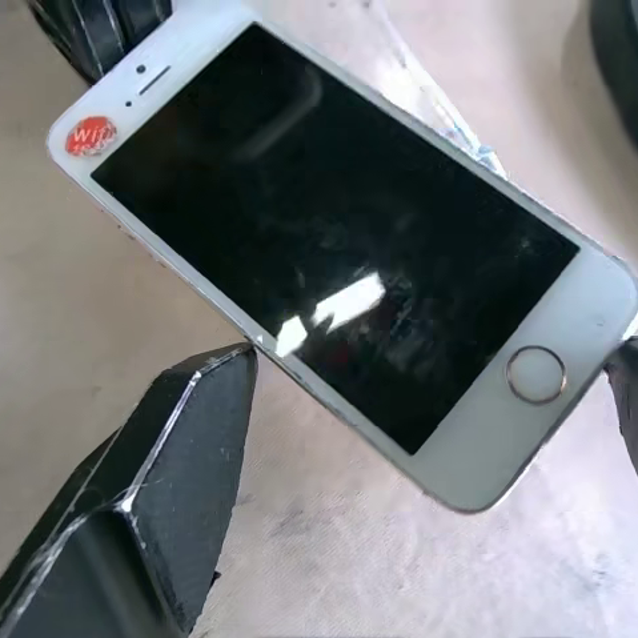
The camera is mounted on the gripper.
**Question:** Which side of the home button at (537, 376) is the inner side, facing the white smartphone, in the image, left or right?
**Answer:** left

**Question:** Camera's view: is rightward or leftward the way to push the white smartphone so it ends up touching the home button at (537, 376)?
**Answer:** rightward

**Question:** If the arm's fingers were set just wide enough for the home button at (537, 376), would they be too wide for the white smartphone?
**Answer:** no

